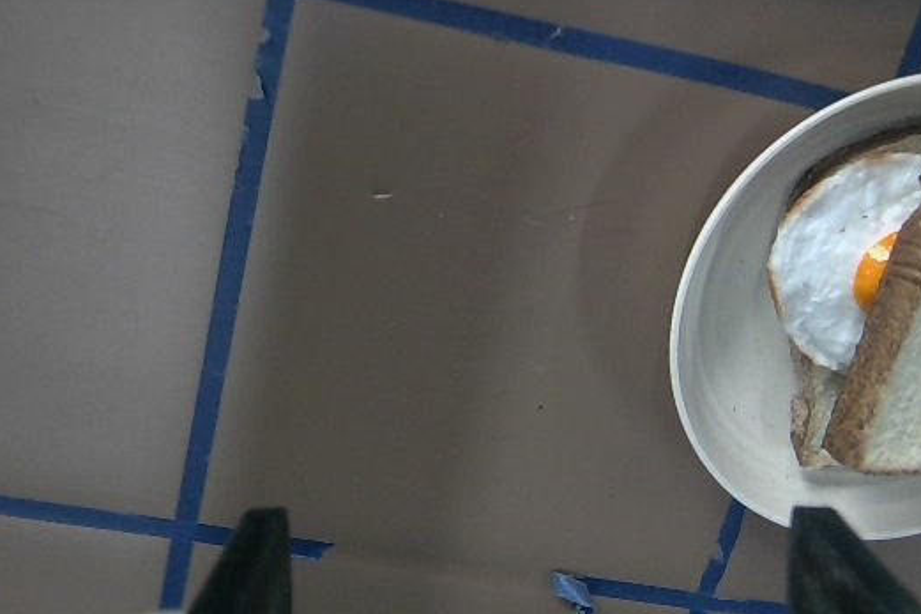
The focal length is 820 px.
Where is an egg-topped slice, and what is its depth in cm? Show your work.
Position in the image: (835, 239)
Edges: (793, 341), (878, 152)
Size in the image = sqrt((878 - 793)**2 + (341 - 152)**2) = 207 px
True size ~ 7.9 cm
Depth = focal length * true size / size in the image = 820 * 7.9 / 207 = 31.3 cm
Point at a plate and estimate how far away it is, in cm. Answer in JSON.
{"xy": [732, 365], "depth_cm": 34.4}
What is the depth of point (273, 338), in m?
0.33
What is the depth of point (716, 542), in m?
0.38
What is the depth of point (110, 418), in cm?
33.4
